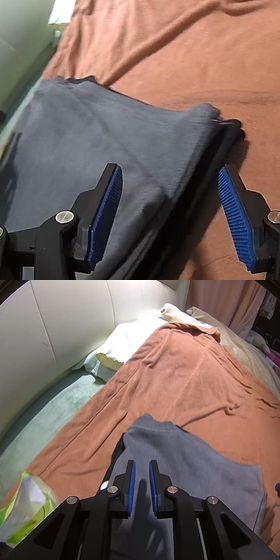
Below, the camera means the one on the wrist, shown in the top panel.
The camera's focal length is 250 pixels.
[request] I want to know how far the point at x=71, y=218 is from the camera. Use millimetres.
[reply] 83 mm
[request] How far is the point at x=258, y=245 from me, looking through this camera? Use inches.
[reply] 2.7 in
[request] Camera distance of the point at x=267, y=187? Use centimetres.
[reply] 15.5 cm
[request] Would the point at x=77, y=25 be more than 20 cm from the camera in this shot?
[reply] yes
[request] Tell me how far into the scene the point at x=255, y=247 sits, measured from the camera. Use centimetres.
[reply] 6.8 cm
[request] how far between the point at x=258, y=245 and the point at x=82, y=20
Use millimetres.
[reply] 386 mm
